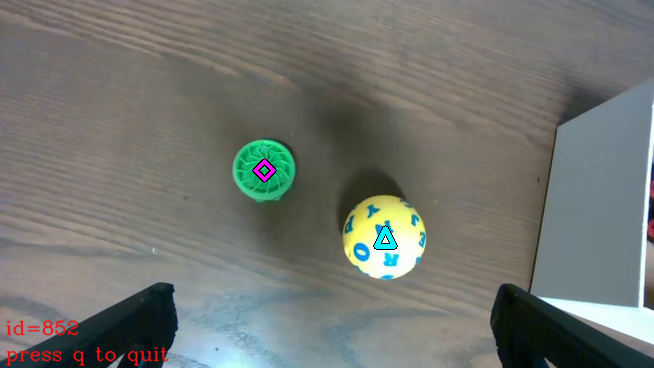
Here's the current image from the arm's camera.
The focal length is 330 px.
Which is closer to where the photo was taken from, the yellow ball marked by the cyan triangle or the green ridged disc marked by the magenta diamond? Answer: Going with the yellow ball.
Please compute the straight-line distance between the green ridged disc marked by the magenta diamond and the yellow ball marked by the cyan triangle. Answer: Straight line: 11.3 cm.
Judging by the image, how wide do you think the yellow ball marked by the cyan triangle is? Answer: The yellow ball marked by the cyan triangle: about 6.3 cm.
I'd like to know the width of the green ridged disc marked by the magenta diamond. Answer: 5.2 cm, roughly.
